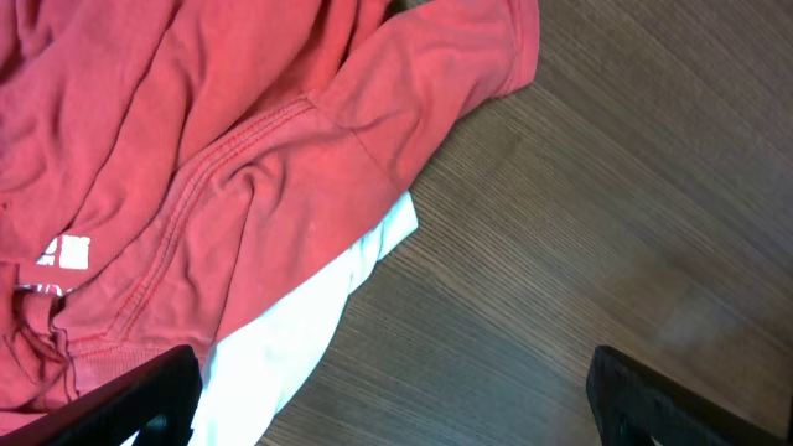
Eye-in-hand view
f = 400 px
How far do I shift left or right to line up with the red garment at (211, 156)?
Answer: Left 81 mm
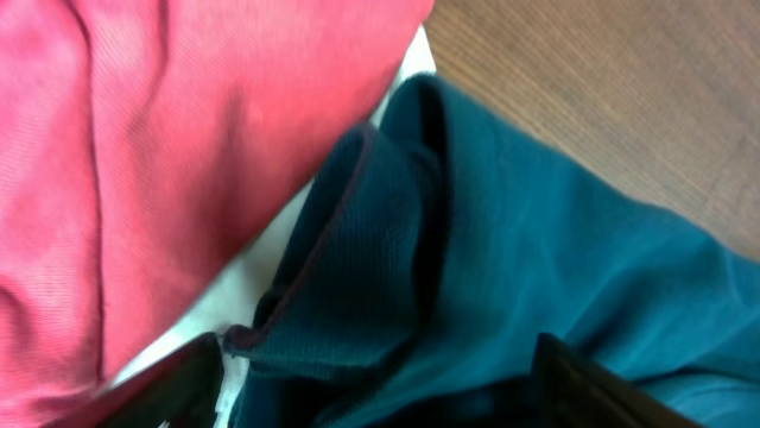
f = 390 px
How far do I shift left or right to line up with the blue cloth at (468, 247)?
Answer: Right 20 mm
